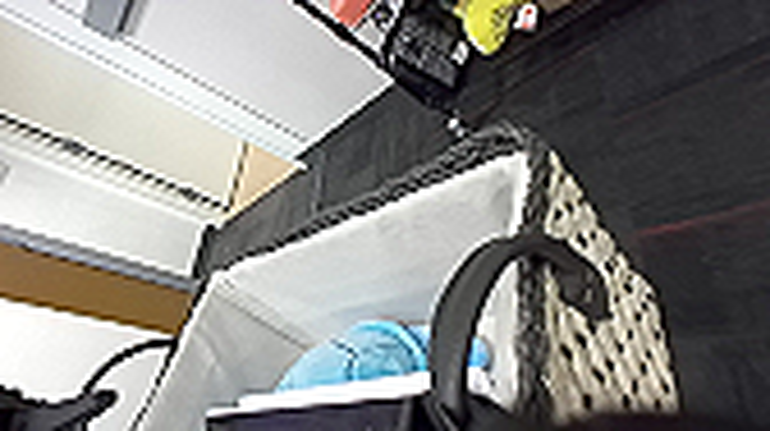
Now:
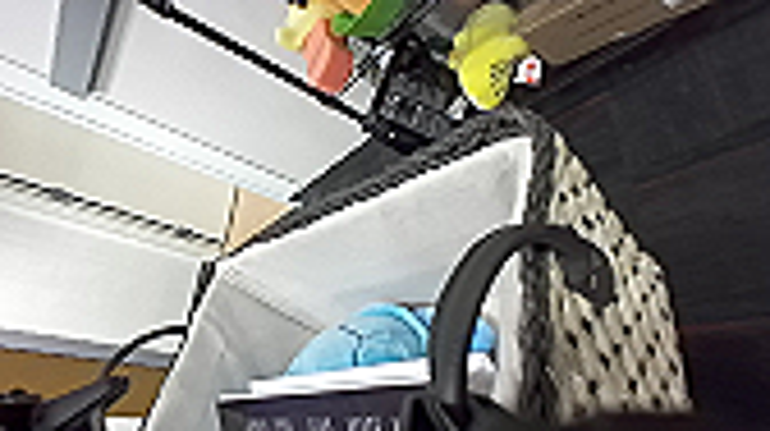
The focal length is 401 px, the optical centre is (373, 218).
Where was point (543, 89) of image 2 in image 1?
[537, 34]
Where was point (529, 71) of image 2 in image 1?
[527, 16]
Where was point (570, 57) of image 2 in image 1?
[564, 2]
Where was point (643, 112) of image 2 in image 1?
[625, 57]
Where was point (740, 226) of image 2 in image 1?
[697, 144]
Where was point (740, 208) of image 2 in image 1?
[698, 129]
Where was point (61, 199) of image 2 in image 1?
[71, 149]
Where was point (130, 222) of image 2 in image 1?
[139, 179]
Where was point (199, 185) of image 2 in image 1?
[206, 150]
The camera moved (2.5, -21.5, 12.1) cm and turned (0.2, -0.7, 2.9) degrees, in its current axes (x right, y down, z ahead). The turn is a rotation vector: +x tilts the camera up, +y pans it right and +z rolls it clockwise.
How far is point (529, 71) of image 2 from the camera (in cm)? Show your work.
In image 1: (527, 16)
Lens distortion: small
With the camera's turn undone = (527, 16) rotated by (-0.2, 0.7, -2.9) degrees = (522, 9)
Disparity in y = 9 − 71 = -62 px
Pixels from centre = 9 − 218 = -209 px
Depth = (focal length × move down − pixels from centre × move ahead) ÷ disparity = (401 × (-21.5) − (-209) × 12.1) ÷ (-62) = (-8621.5 − (-2528.9)) ÷ (-62) = -6092.6 ÷ (-62) = 98.3 cm
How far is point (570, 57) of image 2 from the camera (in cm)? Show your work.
In image 1: (564, 2)
Lens distortion: small
With the camera's turn undone = (564, 2) rotated by (-0.2, 0.7, -2.9) degrees = (558, -7)
Disparity in y = -7 − 57 = -64 px
Pixels from centre = -7 − 218 = -225 px
Depth = (focal length × move down − pixels from centre × move ahead) ÷ disparity = (401 × (-21.5) − (-225) × 12.1) ÷ (-64) = (-8621.5 − (-2722.5)) ÷ (-64) = -5899 ÷ (-64) = 92.2 cm
